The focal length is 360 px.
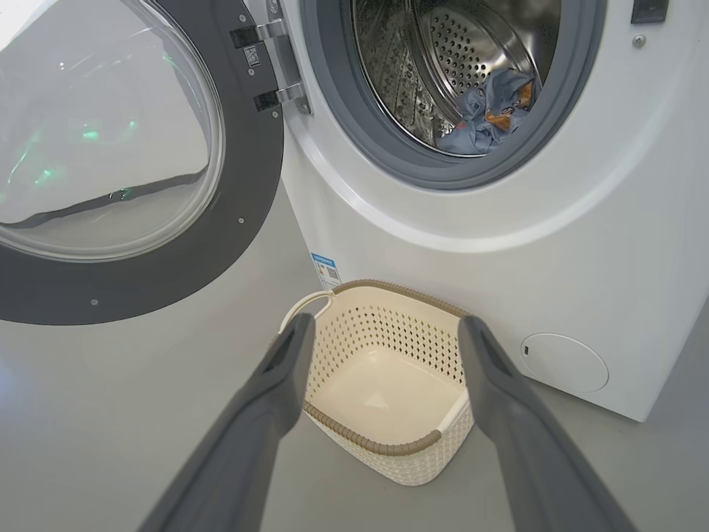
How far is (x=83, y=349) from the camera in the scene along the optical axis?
0.839 meters

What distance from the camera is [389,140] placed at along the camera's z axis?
1.582 ft

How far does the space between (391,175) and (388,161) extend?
0.74 inches

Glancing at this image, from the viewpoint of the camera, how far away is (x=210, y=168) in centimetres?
45.2

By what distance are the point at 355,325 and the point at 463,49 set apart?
52.1 centimetres

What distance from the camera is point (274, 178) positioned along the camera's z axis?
510 millimetres

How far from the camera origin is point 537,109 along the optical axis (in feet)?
1.020

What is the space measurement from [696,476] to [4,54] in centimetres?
81.8

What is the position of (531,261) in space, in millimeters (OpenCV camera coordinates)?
(194, -5, 386)

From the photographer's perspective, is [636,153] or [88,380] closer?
[636,153]

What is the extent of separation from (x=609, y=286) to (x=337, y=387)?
419 mm

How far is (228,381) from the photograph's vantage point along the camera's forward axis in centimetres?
65.8

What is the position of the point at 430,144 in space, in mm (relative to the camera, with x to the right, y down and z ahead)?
(110, -174, 514)

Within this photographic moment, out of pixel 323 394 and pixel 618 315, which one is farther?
pixel 323 394

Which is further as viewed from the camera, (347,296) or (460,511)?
(347,296)

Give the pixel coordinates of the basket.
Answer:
(375, 442)

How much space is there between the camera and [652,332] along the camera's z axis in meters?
0.338

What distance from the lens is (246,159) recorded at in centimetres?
47.5
